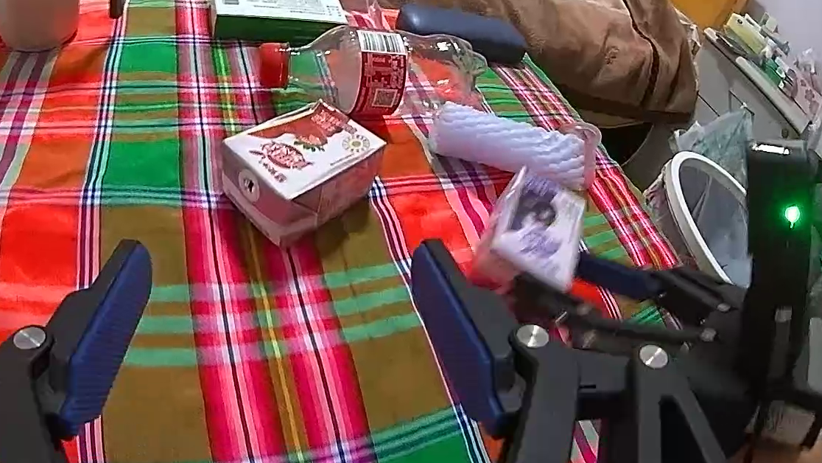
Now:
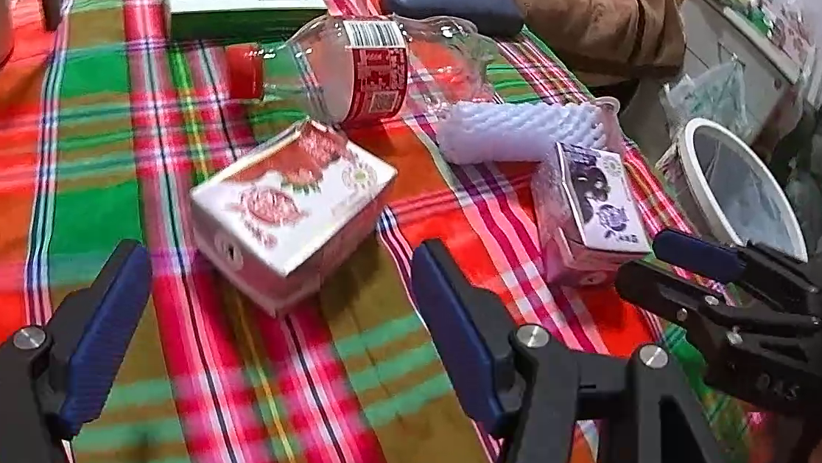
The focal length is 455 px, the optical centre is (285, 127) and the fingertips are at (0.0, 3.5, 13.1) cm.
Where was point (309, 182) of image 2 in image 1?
[316, 144]
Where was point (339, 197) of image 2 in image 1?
[338, 156]
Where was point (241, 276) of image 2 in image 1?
[255, 207]
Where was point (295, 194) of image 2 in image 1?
[304, 150]
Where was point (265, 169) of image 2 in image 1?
[283, 131]
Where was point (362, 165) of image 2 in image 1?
[358, 136]
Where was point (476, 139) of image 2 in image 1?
[456, 133]
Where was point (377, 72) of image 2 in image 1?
[380, 72]
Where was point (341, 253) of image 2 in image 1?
[336, 203]
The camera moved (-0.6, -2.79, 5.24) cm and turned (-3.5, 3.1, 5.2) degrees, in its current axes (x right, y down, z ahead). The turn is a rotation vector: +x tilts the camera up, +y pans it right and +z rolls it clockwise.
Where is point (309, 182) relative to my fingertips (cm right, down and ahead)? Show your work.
Same point in image 1: (316, 144)
Lens distortion: small
With the camera's turn undone = (316, 144) rotated by (3.5, -3.1, -5.2) degrees = (292, 114)
Parallax in y = 114 − 182 = -68 px
Pixels from centre = 114 − 127 = -13 px
Depth = (focal length × move down − pixels from centre × move ahead) / parallax = (455 × (-2.79) − (-13) × 5.24) / (-68) = (-1269.45 − (-68.12)) / (-68) = -1201.33 / (-68) = 17.7 cm
Right of the camera = (x − centre x) × depth / focal length = (309 − 285) × 17.7 / 455 = 0.9 cm
Down from the camera = (y − centre y) × depth / focal length = (182 − 127) × 17.7 / 455 = 2.1 cm
From the fingertips = (right, down, depth) − fingertips = (0.9, 2.1, 17.7) − (0.0, 3.5, 13.1) = (0.9, -1.4, 4.6) cm
Would the fingertips close on that exact spot? no
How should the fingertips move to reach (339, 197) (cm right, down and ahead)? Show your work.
Same point in image 1: (338, 156)
Lens distortion: small
With the camera's turn undone = (338, 156) rotated by (3.5, -3.1, -5.2) degrees = (314, 124)
Parallax in y = 124 − 197 = -73 px
Pixels from centre = 124 − 127 = -3 px
Depth = (focal length × move down − pixels from centre × move ahead) / parallax = (455 × (-2.79) − (-3) × 5.24) / (-73) = (-1269.45 − (-15.72)) / (-73) = -1253.73 / (-73) = 17.2 cm
Right of the camera = (x − centre x) × depth / focal length = (339 − 285) × 17.2 / 455 = 2.0 cm
Down from the camera = (y − centre y) × depth / focal length = (197 − 127) × 17.2 / 455 = 2.6 cm
From the fingertips = (right, down, depth) − fingertips = (2.0, 2.6, 17.2) − (0.0, 3.5, 13.1) = (2.0, -0.9, 4.1) cm
Would the fingertips close on that exact spot? no
